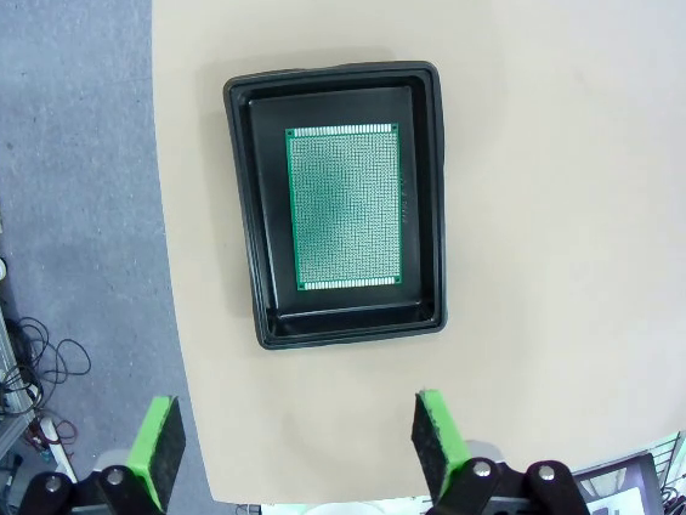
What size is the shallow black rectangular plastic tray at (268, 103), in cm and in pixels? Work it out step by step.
Real size ≈ 18.9 cm
Edges: (329, 68), (355, 341)
Size in pixels = √((355 − 329)² + (341 − 68)²) = 274 px
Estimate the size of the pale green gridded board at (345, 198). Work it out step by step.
Real size ≈ 11.9 cm
Edges: (341, 126), (350, 286)
Size in pixels = √((350 − 341)² + (286 − 126)²) = 160 px
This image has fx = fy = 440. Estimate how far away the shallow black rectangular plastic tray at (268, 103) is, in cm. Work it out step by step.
Depth = focal length × real size / size in pixels = 440 × 18.9 / 274 = 30.4 cm
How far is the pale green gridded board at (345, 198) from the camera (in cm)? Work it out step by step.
Depth = focal length × real size / size in pixels = 440 × 11.9 / 160 = 32.7 cm
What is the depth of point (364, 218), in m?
0.313
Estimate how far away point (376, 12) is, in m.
0.269
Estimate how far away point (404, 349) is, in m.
0.350
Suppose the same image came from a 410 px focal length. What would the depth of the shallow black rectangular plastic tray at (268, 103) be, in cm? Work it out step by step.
Depth = focal length × real size / size in pixels = 410 × 18.9 / 274 = 28.3 cm
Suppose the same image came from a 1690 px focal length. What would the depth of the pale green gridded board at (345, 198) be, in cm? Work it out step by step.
Depth = focal length × real size / size in pixels = 1690 × 11.9 / 160 = 125.7 cm
